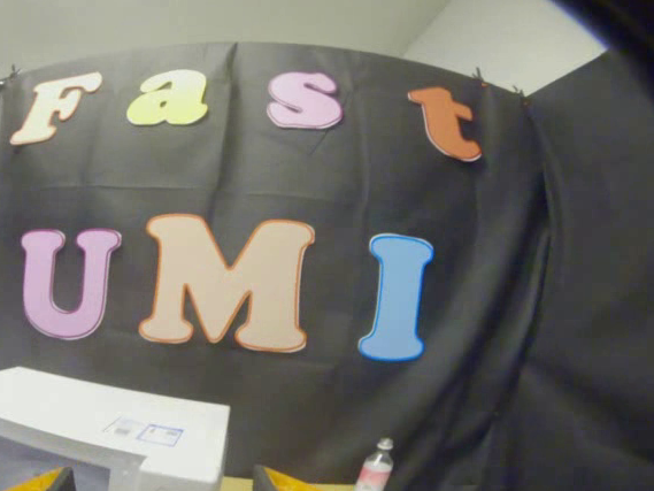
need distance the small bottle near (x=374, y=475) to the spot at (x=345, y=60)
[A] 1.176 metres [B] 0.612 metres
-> [A]
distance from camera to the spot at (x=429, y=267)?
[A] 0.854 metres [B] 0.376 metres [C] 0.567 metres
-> [A]
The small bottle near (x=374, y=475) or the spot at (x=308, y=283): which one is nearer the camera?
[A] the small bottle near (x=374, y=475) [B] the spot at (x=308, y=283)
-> [A]
